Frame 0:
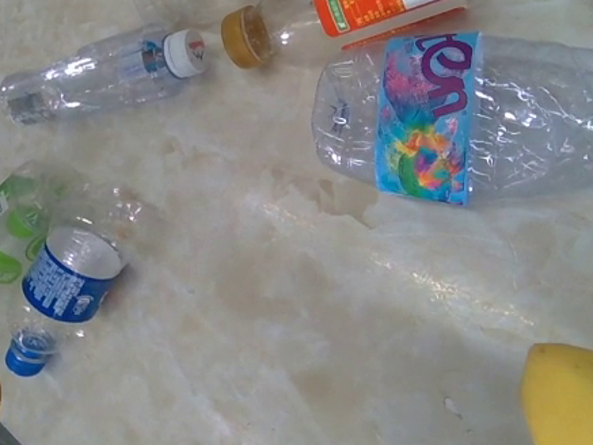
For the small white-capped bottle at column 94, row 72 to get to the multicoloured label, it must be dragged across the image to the right.
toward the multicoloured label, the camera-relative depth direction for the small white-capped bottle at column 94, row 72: closer
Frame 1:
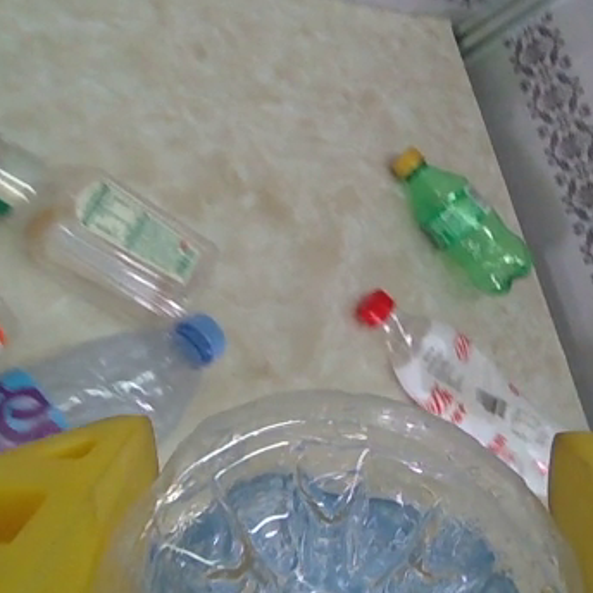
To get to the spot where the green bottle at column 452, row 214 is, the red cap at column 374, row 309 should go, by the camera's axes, 7.3 centimeters to the right, 7.6 centimeters up and 6.9 centimeters forward.
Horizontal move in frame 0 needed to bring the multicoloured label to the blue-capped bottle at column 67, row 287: left.
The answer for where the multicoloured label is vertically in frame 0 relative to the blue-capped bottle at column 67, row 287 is up.
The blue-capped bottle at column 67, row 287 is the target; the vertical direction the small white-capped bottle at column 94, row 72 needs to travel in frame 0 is down.
